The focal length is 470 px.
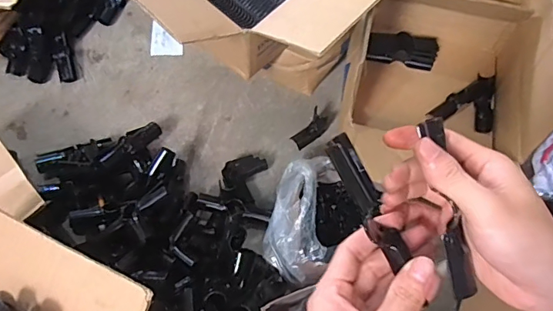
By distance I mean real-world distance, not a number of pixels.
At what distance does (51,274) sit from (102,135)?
36.6cm

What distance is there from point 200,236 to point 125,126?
0.292 metres

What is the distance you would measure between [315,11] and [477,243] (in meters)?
0.467

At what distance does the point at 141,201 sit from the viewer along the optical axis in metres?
0.734

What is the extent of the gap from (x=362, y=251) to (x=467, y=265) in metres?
0.075

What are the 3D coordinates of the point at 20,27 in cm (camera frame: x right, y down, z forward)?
(-51.7, -25.9, 94.1)

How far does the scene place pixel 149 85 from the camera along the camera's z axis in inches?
37.25

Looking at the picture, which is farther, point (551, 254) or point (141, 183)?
point (141, 183)

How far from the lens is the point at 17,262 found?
58.6 centimetres

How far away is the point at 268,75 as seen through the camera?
37.50 inches

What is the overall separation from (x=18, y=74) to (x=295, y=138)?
566 millimetres

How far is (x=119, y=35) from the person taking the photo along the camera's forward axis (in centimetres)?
99.3

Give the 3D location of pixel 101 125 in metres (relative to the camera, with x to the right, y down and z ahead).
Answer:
(-0.337, -0.057, 0.897)

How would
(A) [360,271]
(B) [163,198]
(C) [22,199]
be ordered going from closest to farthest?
(A) [360,271] < (C) [22,199] < (B) [163,198]

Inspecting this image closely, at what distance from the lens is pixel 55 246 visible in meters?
0.569

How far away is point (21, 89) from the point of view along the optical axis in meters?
0.932

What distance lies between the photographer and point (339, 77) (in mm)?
924

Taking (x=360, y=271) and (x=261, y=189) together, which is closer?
(x=360, y=271)

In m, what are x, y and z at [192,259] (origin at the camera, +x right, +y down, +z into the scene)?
(-0.127, 0.159, 0.709)

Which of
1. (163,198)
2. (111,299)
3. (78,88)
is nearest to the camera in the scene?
(111,299)

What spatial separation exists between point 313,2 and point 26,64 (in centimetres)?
59.9

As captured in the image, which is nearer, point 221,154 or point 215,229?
point 215,229

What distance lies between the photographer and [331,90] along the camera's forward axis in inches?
36.66
